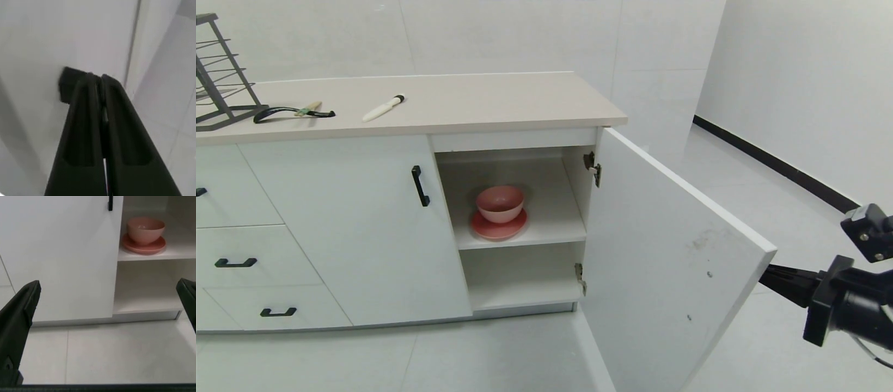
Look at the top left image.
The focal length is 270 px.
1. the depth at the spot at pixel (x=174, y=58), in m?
Approximately 0.987 m.
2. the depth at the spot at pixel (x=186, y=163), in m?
Approximately 0.796 m.
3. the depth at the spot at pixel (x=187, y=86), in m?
Approximately 0.927 m.
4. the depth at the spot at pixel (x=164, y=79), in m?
Approximately 0.942 m.
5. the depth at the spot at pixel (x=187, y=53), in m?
Approximately 0.995 m.
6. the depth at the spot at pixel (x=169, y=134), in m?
Approximately 0.843 m.
